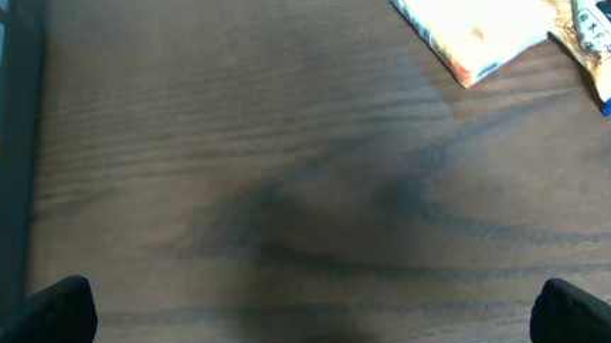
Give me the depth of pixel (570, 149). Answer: The camera is separated from pixel (570, 149) by 22.2 centimeters.
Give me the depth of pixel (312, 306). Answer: From the lens, pixel (312, 306) is about 22.2 centimeters away.
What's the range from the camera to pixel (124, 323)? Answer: The camera sees pixel (124, 323) at a depth of 23.5 centimeters.
